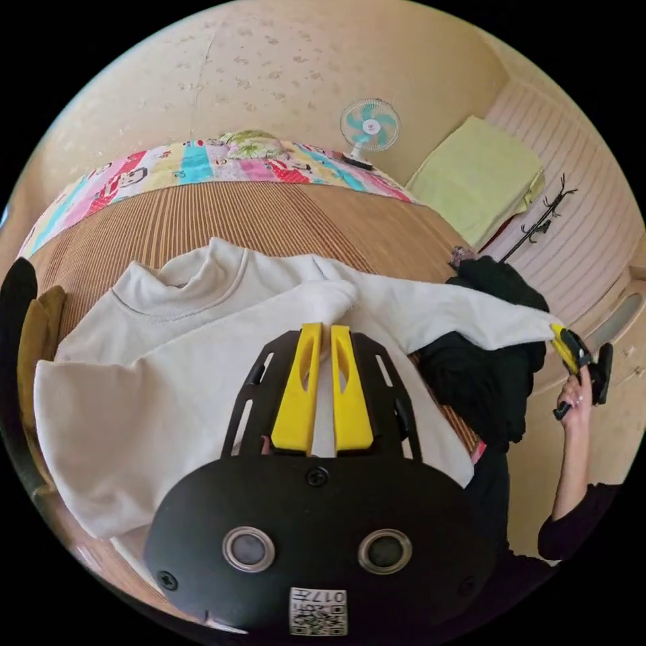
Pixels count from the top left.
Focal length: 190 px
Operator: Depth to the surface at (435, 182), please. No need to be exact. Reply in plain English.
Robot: The estimated depth of the surface at (435, 182) from the camera is 131 centimeters.
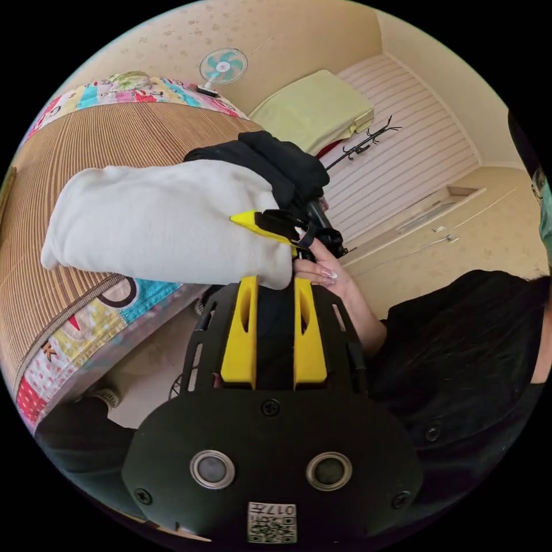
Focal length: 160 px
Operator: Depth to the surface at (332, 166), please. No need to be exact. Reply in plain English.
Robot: The estimated depth of the surface at (332, 166) from the camera is 163 centimeters.
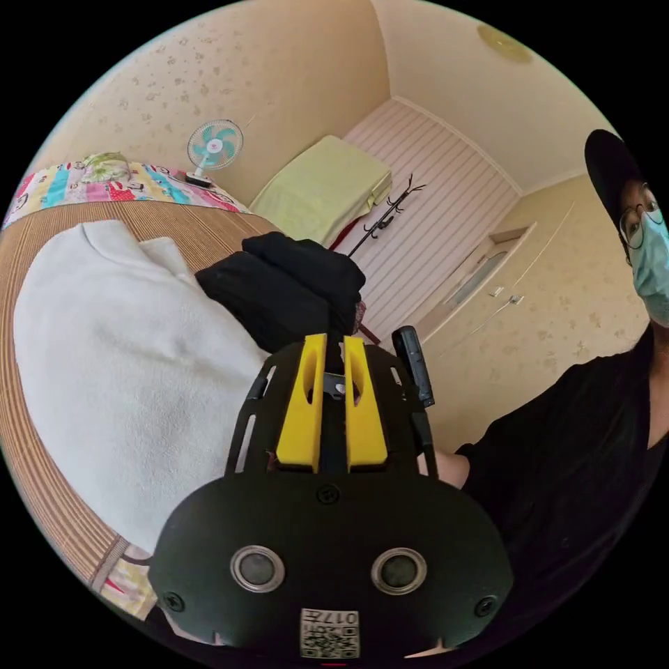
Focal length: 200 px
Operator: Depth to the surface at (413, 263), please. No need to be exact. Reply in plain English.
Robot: The estimated depth of the surface at (413, 263) from the camera is 202 centimeters.
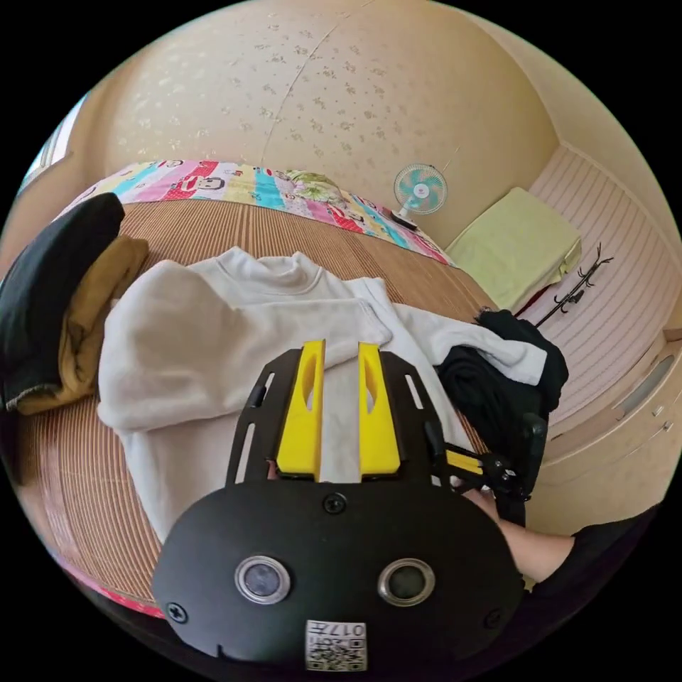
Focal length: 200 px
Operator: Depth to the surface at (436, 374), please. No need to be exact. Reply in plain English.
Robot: The estimated depth of the surface at (436, 374) from the camera is 33 centimeters.
